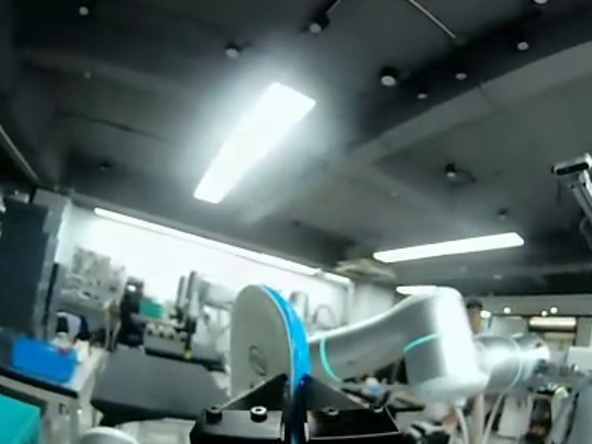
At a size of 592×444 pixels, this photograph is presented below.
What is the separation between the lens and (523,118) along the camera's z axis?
1913 mm

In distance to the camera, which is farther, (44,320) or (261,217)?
(261,217)

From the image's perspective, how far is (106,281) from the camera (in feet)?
12.847

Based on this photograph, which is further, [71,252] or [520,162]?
[71,252]

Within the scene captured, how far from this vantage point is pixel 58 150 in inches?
136.79

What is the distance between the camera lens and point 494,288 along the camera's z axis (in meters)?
4.382

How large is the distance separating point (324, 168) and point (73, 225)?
12.370 ft

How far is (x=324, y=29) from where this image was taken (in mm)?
1781

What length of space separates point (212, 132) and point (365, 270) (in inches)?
114.33

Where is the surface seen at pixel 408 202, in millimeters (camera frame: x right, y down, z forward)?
(1244, -241, 3422)

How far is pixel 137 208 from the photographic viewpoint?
164.61 inches

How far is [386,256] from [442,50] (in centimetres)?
315.1

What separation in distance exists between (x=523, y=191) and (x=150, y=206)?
467.9 cm

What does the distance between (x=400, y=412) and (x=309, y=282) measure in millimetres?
2863

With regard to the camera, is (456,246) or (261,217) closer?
(456,246)

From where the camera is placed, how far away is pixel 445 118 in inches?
76.71

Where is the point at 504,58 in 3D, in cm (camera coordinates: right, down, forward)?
(119.8, -100.4, 139.7)

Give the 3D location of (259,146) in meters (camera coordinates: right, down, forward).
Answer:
(-0.261, -0.555, 2.283)

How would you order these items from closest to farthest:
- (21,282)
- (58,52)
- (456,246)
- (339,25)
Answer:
(21,282) < (339,25) < (58,52) < (456,246)

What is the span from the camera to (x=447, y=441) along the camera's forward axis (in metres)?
1.709

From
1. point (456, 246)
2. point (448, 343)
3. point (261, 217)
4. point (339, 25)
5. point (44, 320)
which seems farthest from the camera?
point (261, 217)

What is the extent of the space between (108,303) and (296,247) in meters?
2.780

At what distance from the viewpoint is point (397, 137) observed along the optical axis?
229.4 cm
